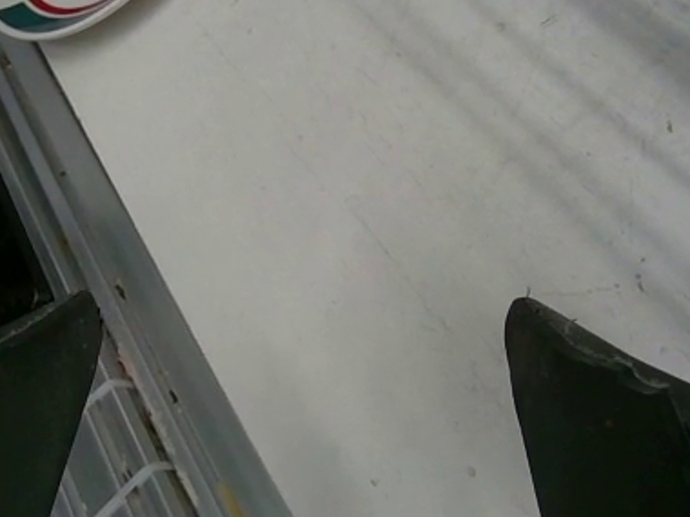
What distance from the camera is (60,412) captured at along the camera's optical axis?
13.0 centimetres

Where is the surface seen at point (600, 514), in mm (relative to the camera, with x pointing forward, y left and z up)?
(102, -36, -36)

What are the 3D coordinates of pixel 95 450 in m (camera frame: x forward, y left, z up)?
(0.335, 0.118, -0.091)

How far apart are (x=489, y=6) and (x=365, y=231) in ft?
0.358

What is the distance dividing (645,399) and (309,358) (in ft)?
0.694

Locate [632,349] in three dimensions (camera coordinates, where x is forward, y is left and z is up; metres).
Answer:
(0.240, -0.096, -0.030)

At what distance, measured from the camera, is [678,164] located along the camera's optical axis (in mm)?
248

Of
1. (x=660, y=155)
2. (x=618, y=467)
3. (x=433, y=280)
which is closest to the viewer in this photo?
(x=618, y=467)

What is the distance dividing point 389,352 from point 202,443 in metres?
0.096

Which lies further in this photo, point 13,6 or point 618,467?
point 13,6

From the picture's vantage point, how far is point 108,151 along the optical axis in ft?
1.257

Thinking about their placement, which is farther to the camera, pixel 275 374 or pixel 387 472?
pixel 275 374

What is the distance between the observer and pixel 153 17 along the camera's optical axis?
15.56 inches

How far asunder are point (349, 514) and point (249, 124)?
0.601 feet

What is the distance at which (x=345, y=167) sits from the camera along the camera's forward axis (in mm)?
311

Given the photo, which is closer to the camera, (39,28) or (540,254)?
(540,254)

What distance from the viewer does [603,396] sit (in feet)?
0.328

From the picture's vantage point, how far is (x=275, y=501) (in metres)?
0.287

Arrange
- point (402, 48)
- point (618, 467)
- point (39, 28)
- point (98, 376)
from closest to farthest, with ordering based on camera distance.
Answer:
point (618, 467), point (402, 48), point (98, 376), point (39, 28)

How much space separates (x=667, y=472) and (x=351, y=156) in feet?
0.794

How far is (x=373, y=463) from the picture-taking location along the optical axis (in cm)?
27.2

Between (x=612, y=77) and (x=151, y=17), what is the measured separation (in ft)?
0.841

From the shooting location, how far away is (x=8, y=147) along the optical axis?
0.432 m
